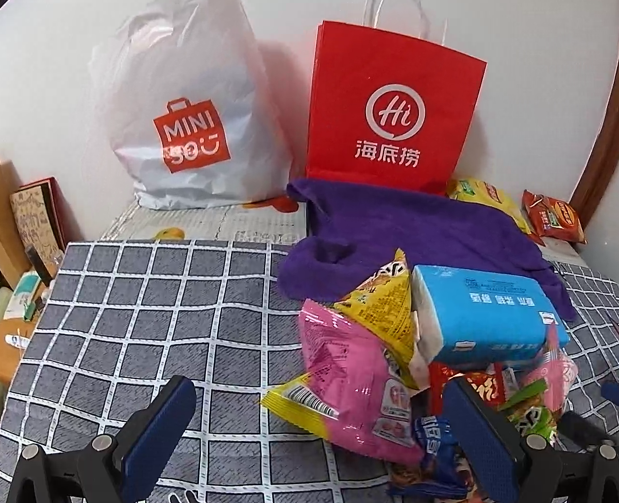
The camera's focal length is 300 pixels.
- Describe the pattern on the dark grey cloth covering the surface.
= It has a checked grid pattern of white lines.
- Along the viewing direction, how far away is the spot at pixel (415,202) (cm)? Roughly is fine. Just the number.
= 44
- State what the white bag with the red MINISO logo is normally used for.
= It is normally used for carrying shopping.
- Need depth of the pink bag seen at (354,384) from the camera. Report lengths in cm. Roughly is fine. Just the number.
= 15
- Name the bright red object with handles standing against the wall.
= A paper shopping bag
